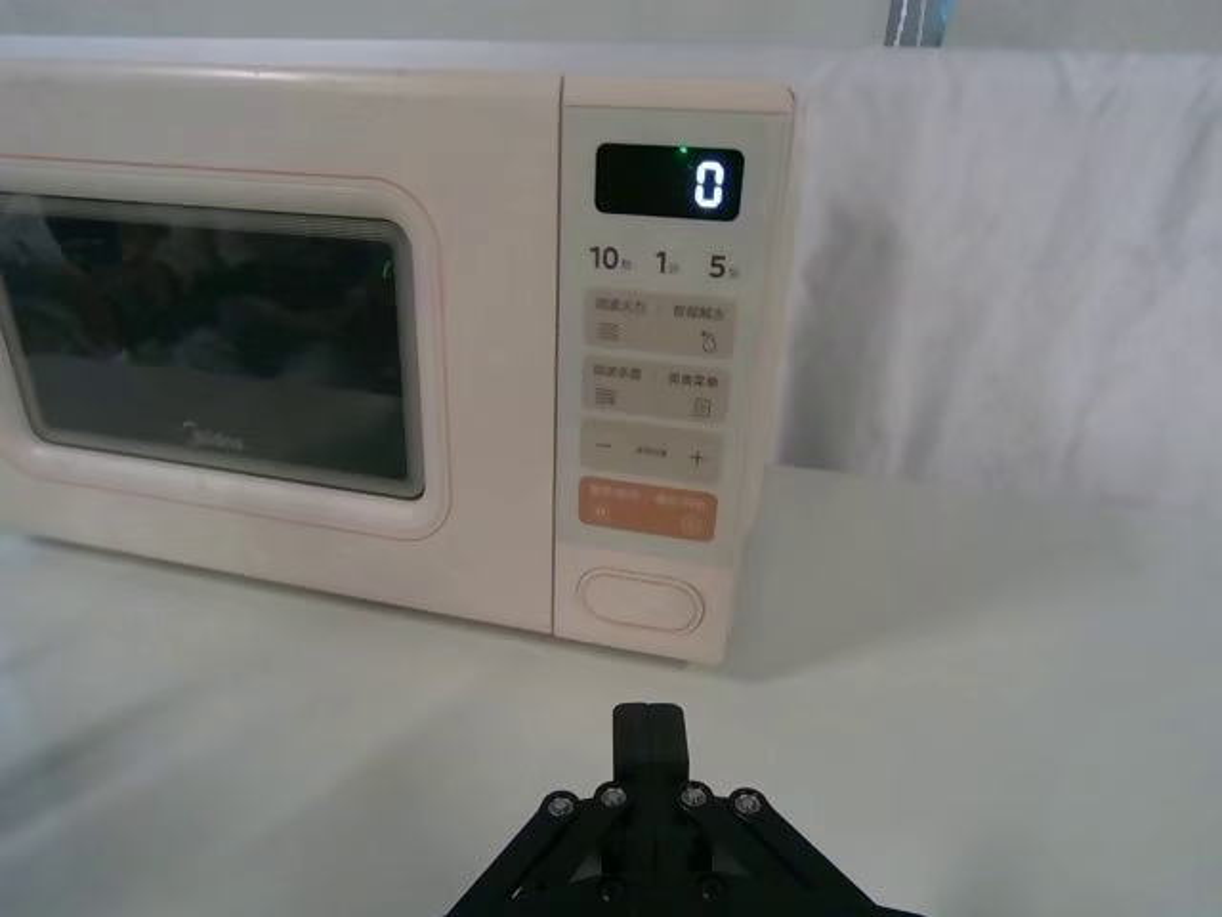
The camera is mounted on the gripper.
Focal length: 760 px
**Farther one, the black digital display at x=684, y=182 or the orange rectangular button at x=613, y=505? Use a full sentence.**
In terms of distance to the camera, between the black digital display at x=684, y=182 and the orange rectangular button at x=613, y=505 the larger belongs to the orange rectangular button.

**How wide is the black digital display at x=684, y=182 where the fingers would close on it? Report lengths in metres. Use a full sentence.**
The breadth of the black digital display at x=684, y=182 is about 0.023 metres.

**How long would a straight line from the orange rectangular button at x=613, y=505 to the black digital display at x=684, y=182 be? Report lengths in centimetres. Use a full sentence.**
In the real scene, the orange rectangular button at x=613, y=505 and the black digital display at x=684, y=182 are separated by 13.1 centimetres, point to point.

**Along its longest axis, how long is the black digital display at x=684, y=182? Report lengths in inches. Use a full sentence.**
The longest visible dimension of the black digital display at x=684, y=182 is 2.0 inches.

